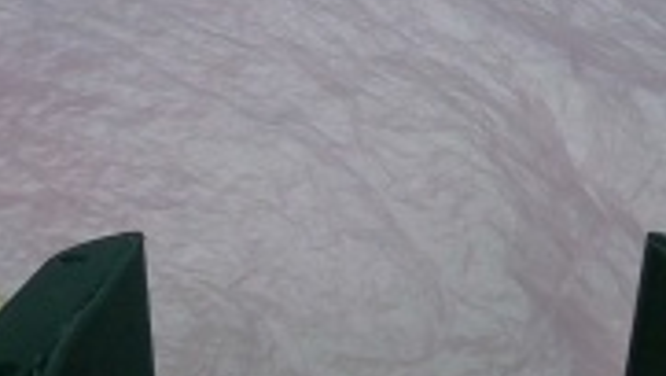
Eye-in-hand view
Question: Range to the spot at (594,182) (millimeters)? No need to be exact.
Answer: ~155 millimetres

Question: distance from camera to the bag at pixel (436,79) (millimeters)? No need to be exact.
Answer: ~169 millimetres

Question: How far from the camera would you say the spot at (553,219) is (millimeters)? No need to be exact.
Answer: ~150 millimetres

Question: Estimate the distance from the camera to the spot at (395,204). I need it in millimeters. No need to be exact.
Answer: ~151 millimetres

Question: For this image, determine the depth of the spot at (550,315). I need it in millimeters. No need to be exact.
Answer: ~139 millimetres

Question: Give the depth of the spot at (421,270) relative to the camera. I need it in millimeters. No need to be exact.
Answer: ~143 millimetres

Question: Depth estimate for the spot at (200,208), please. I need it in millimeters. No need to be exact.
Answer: ~150 millimetres

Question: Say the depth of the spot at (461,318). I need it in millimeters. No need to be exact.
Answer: ~138 millimetres

